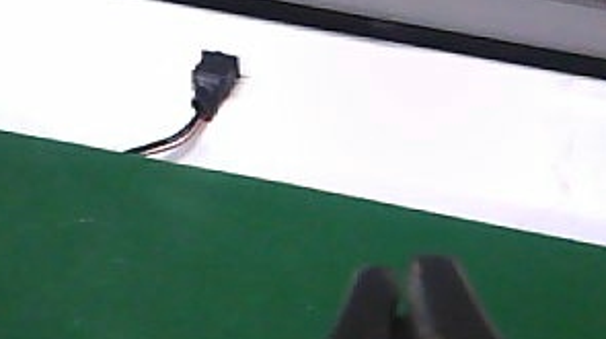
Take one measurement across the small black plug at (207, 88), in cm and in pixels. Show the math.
Actual span ≈ 3.5 cm
Opposite edges: (195, 110), (227, 55)
Span in pixels = sqrt((227 - 195)^2 + (110 - 55)^2) = 64 px
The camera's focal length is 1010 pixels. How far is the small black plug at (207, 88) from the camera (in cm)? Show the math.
Depth = focal length * actual span / span in pixels = 1010 * 3.5 / 64 = 55.2 cm
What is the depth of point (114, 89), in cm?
54.1
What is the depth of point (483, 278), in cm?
37.4
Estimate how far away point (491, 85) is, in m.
0.56
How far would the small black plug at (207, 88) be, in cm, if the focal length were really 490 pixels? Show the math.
Depth = focal length * actual span / span in pixels = 490 * 3.5 / 64 = 26.8 cm
